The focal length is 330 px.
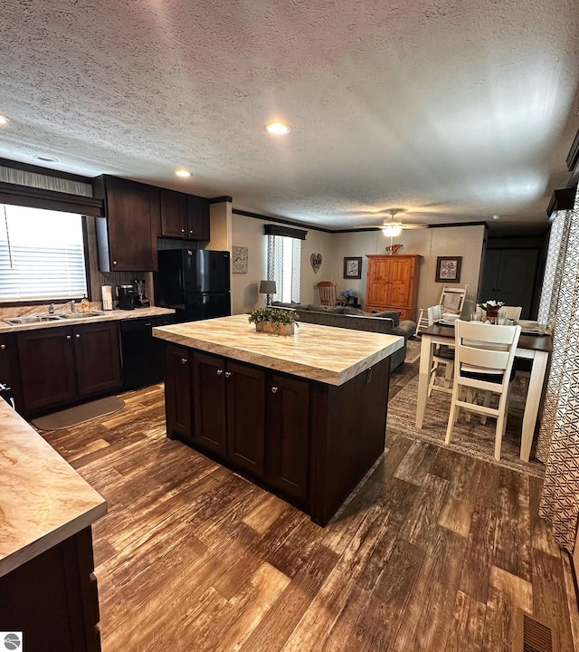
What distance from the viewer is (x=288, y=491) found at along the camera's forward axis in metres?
2.04

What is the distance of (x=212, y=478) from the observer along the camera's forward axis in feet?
7.59

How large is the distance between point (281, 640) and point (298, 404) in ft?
3.25

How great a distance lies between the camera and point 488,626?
4.53ft

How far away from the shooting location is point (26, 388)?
307 centimetres

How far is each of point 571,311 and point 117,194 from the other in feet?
14.2

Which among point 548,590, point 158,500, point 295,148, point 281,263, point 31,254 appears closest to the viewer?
point 548,590

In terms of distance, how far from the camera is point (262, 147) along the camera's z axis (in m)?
2.75

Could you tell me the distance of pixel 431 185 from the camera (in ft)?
12.6

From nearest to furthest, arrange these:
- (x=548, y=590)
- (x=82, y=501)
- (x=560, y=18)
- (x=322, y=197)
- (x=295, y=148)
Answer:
(x=82, y=501) < (x=560, y=18) < (x=548, y=590) < (x=295, y=148) < (x=322, y=197)

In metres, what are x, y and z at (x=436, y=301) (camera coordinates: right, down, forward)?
(3.22, -0.54, 7.21)

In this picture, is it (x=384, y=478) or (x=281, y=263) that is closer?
(x=384, y=478)

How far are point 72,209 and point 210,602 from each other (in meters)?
3.78

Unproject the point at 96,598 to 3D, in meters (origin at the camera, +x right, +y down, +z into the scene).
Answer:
(-0.48, 0.67, 0.82)

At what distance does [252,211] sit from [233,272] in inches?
45.3

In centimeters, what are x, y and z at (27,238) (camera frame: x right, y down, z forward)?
(-277, -92, 349)

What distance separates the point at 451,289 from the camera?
22.5 feet

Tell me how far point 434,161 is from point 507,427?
260cm

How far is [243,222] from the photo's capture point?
5.98 meters

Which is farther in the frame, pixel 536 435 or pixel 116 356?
pixel 116 356

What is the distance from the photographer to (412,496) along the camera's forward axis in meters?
2.17

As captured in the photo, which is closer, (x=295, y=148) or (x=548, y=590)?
(x=548, y=590)

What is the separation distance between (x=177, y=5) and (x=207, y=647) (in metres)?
2.48
